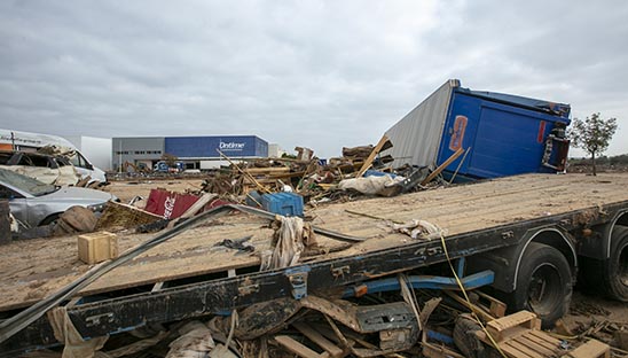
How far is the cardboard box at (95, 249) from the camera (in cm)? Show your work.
Opposite edges: (77, 247), (118, 247)
Real span: about 28.1 cm
Span in pixels = 118 - 77 = 41 px
Focal length: about 310 px
Depth = focal length * real span / span in pixels = 310 * 28.1 / 41 = 212.5 cm
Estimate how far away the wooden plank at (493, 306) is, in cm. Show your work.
Opposite edges: (475, 291), (506, 308)
Real span: about 33.1 cm
Span in pixels = sqrt((506 - 475)^2 + (308 - 291)^2) = 35 px
Depth = focal length * real span / span in pixels = 310 * 33.1 / 35 = 293.2 cm
